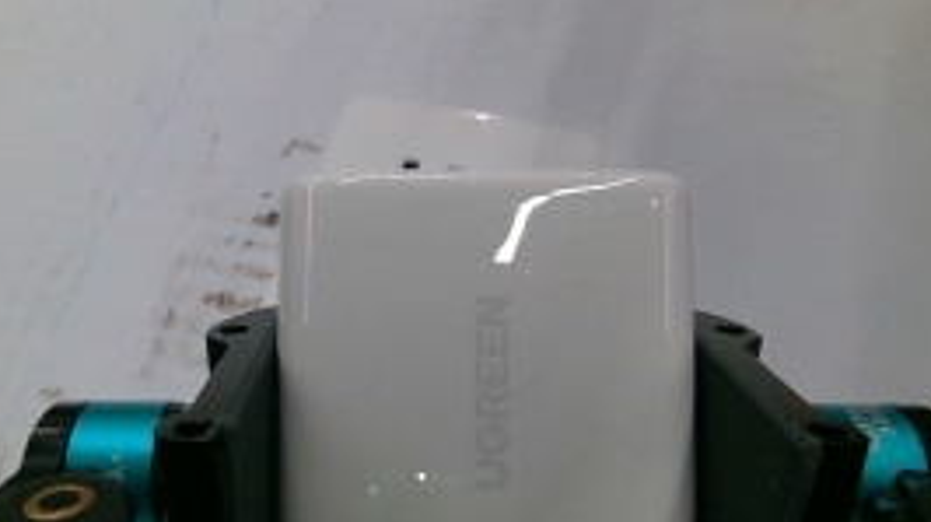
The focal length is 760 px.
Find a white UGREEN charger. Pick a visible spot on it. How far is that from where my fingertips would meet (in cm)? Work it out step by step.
Where the fingertips would meet: at (475, 400), depth ~ 11.2 cm
White UGREEN charger: at (484, 313), depth ~ 8.5 cm
Forward = object depth - fingertip depth = 8.5 - 11.2 = -2.7 cm
Right of the fingertips ~ -0.1 cm
Down from the fingertips ~ -1.1 cm
Straight-line distance = sqrt(forward**2 + right**2 + down**2) = sqrt((-2.7)**2 + (-0.1)**2 + (-1.1)**2) = 2.9 cm
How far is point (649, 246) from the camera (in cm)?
8.6
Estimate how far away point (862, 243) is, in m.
0.25
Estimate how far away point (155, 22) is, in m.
0.33
